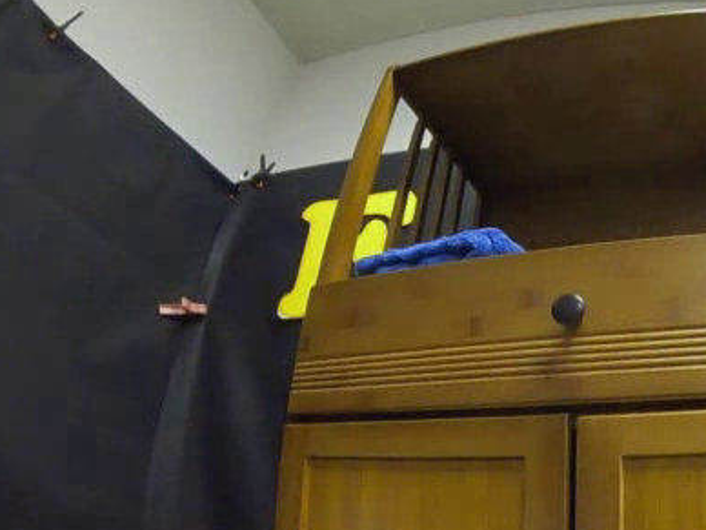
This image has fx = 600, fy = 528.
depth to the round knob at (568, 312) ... 40 centimeters
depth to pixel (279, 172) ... 151 centimeters
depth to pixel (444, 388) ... 44 centimeters
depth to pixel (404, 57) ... 232 centimeters
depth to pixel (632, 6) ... 202 centimeters
